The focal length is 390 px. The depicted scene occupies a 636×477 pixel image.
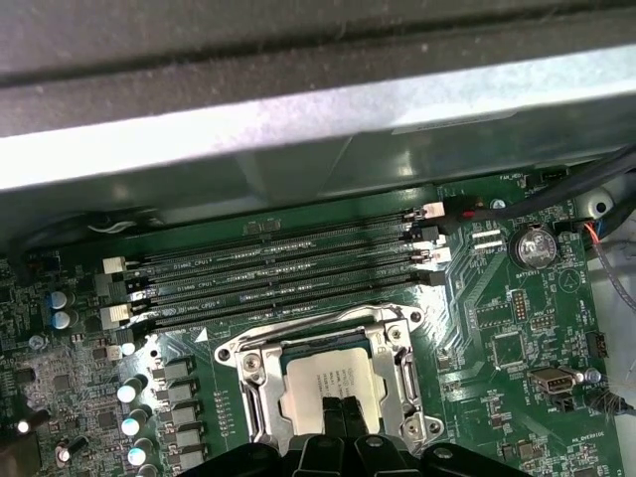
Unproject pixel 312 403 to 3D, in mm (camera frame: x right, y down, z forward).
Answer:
(-3, 74, 181)

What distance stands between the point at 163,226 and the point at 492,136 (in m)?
0.146

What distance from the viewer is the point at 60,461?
17.6cm

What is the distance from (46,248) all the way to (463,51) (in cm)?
19.9

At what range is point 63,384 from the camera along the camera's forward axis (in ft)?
0.588

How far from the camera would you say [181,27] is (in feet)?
0.129

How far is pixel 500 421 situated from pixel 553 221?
0.348 ft

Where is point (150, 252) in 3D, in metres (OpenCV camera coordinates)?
(-0.079, 0.004, 0.184)

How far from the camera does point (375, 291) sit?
19.1 cm

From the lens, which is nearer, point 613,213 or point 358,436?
point 358,436

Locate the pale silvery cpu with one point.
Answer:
[322,383]

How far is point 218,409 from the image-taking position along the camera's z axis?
185mm

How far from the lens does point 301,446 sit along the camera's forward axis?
0.340ft

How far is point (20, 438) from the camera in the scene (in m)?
0.170

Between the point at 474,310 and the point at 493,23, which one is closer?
the point at 493,23

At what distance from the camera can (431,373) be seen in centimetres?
19.4

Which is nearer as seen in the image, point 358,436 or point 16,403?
point 358,436

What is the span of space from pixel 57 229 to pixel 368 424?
154 millimetres
